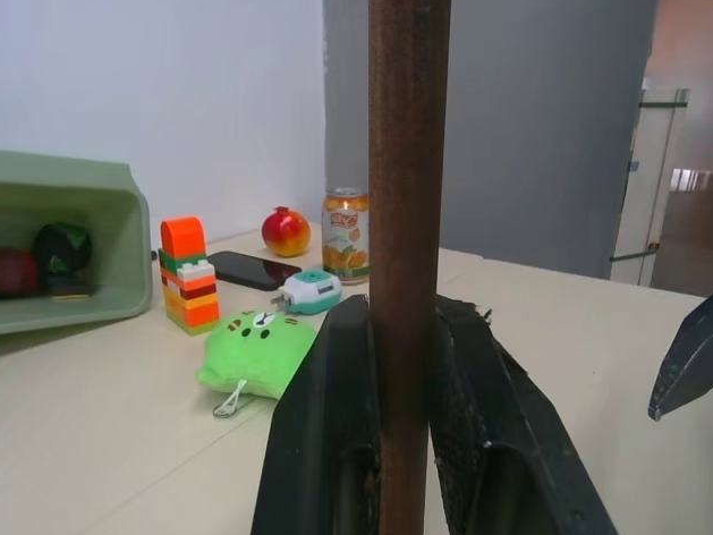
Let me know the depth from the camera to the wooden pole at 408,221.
7.6 centimeters.

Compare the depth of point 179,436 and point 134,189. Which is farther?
Point 134,189.

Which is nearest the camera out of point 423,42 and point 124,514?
Point 423,42.

